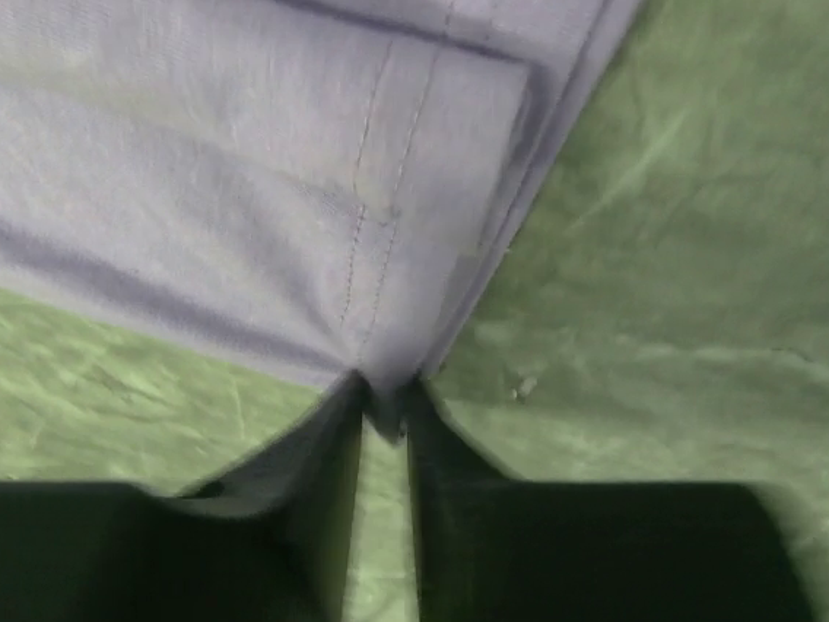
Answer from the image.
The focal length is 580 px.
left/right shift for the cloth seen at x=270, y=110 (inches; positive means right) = -0.6
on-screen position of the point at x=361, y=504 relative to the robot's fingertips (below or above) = below
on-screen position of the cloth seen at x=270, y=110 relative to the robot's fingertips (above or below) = above
